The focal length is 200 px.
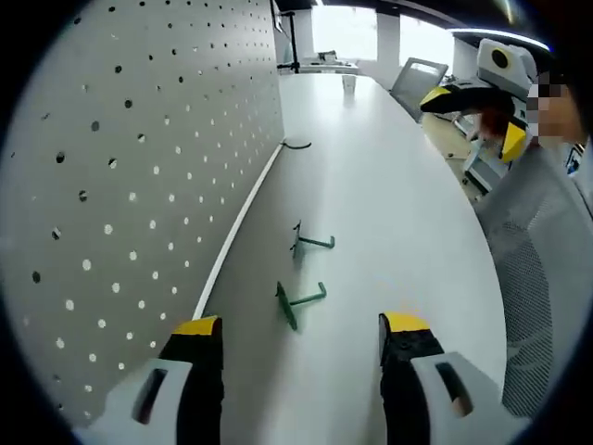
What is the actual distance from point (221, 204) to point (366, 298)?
172mm

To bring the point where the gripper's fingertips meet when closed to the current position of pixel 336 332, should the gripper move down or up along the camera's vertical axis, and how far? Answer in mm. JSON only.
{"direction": "down", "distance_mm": 41}

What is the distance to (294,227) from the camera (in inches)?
8.67

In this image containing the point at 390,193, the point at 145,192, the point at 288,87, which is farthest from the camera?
the point at 288,87

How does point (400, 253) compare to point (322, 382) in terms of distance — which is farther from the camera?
point (400, 253)

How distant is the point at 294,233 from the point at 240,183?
0.090 m

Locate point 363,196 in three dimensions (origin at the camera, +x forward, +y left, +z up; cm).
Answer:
(25.7, -8.9, 4.2)

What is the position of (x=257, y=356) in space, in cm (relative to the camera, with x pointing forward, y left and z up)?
(13.9, 3.6, -11.1)

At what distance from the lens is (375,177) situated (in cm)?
28.3

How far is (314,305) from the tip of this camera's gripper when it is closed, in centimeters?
5.2

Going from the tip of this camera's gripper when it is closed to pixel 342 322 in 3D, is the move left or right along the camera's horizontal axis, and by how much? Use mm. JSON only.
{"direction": "right", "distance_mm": 41}

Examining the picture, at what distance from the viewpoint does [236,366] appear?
0.132 meters

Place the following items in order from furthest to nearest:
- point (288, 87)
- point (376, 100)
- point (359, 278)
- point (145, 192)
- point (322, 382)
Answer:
point (288, 87) > point (376, 100) > point (359, 278) > point (322, 382) > point (145, 192)

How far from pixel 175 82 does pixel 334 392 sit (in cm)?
26.7

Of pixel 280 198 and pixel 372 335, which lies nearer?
pixel 372 335

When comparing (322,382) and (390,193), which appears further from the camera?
(390,193)

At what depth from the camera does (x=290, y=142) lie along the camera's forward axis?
0.373m

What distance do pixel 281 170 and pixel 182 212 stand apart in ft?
0.658

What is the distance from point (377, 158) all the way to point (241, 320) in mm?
330

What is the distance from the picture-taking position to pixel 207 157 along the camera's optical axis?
15.6cm

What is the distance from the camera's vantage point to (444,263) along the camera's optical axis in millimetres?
179

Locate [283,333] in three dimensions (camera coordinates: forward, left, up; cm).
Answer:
(15.3, 1.4, -9.3)

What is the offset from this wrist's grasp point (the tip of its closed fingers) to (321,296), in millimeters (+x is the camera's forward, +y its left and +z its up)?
(47, -23, -13)

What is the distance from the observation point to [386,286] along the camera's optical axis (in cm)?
17.3

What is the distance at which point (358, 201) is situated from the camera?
0.251 metres

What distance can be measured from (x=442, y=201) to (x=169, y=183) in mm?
340

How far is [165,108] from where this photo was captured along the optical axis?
0.093 meters
